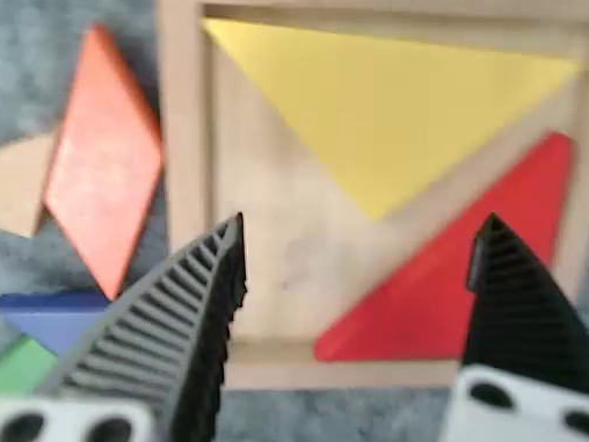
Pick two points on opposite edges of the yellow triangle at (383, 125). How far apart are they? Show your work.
Actual size ≈ 5.0 cm
Endpoints: (374, 219), (393, 39)
Apparent size = √((393 − 374)² + (219 − 39)²) = 181 px
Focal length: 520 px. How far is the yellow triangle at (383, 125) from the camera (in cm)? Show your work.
Distance from the camera = focal length × actual size / apparent size = 520 × 5.0 / 181 = 14.4 cm
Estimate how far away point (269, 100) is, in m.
0.137
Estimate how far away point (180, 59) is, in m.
0.130
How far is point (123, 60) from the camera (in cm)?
13.1
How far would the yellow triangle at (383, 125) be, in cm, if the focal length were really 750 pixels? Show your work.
Distance from the camera = focal length × actual size / apparent size = 750 × 5.0 / 181 = 20.7 cm
